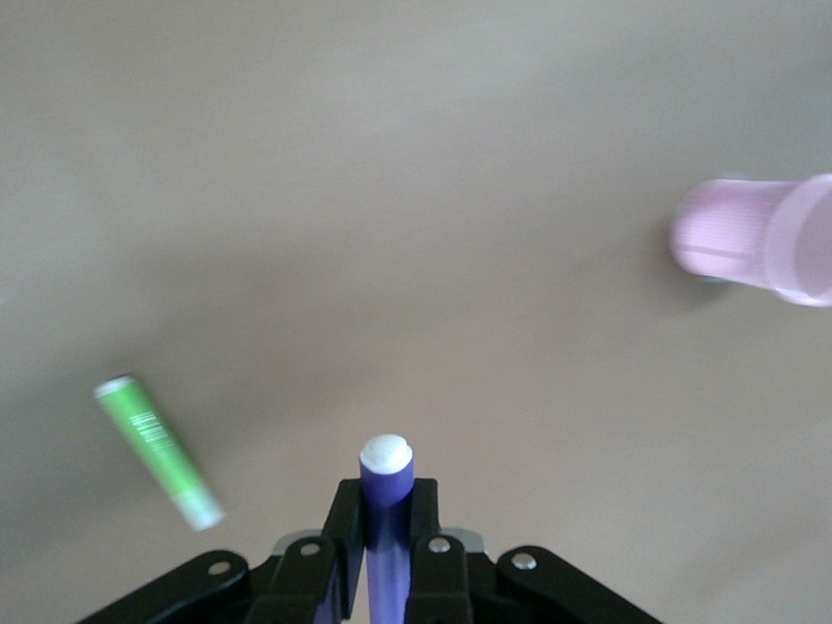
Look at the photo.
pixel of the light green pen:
(160, 450)
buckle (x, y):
Not in this picture
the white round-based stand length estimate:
Not visible
